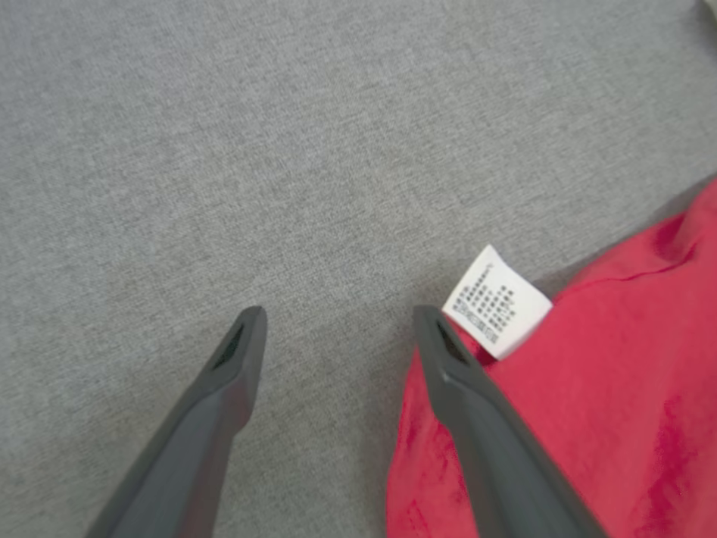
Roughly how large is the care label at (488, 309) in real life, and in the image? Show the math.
True span: about 2.4 cm
Opposite edges: (468, 333), (520, 275)
Span in pixels = sqrt((520 - 468)^2 + (333 - 275)^2) = 78 px
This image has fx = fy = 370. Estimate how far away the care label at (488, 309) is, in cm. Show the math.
Depth = focal length * true span / span in pixels = 370 * 2.4 / 78 = 11.4 cm
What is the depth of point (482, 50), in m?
0.154
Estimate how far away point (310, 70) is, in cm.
14.4
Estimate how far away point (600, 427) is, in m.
0.116
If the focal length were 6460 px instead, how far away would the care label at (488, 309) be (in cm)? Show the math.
Depth = focal length * true span / span in pixels = 6460 * 2.4 / 78 = 198.8 cm
